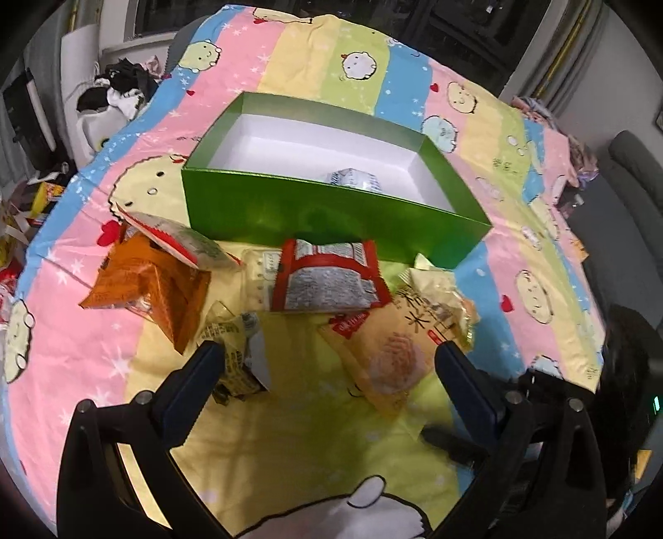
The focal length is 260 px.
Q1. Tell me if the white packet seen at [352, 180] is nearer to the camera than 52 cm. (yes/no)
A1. yes

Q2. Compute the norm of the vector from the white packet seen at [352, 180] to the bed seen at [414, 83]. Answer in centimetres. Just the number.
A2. 45.0

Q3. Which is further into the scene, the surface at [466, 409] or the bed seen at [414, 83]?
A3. bed seen at [414, 83]

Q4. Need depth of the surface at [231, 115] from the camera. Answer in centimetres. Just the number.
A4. 23.1

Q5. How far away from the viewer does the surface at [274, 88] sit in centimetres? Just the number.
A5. 38.7

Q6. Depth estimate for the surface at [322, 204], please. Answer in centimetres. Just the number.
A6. 17.7

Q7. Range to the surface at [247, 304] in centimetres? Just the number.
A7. 17.0

